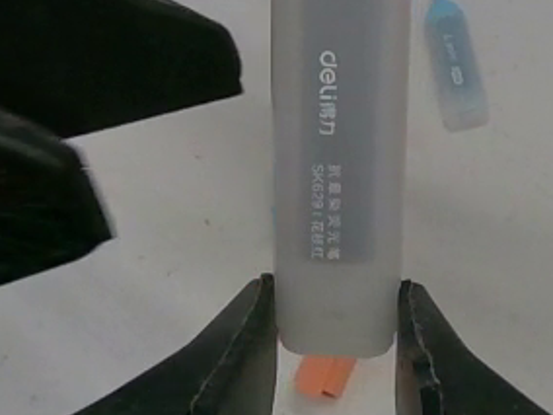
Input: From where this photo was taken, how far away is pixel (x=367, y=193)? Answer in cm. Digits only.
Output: 13.0
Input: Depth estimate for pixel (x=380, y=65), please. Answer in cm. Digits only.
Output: 12.4
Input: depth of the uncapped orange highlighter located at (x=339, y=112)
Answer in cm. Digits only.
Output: 12.7
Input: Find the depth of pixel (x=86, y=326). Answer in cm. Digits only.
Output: 43.6
